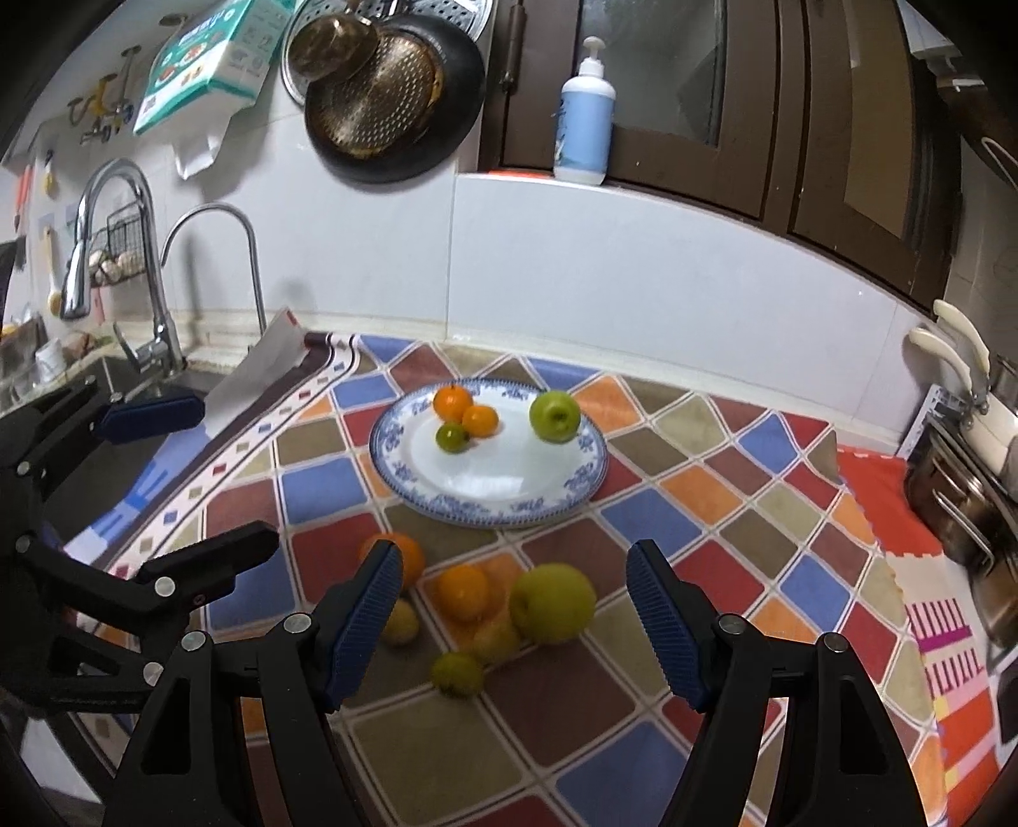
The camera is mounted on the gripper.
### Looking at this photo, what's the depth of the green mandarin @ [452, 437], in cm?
Roughly 34.3 cm from the viewpoint.

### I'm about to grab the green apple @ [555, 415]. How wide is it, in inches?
About 2.0 in.

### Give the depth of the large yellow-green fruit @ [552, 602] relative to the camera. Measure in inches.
About 7.7 in from the camera.

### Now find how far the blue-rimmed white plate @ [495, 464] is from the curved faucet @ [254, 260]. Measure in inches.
Around 14.6 in.

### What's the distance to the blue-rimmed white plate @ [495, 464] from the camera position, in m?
It's about 0.349 m away.

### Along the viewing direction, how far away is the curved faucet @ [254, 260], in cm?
35.2 cm, roughly.

